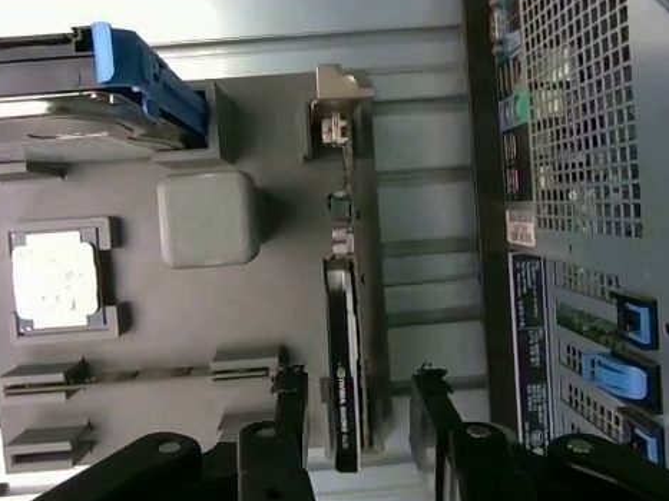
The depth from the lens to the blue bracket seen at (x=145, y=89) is 6.5 inches.
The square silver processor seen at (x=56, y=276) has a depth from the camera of 11.4 inches.
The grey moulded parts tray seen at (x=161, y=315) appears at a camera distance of 12.2 inches.
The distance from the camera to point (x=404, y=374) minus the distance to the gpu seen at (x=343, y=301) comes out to 3.3 inches.
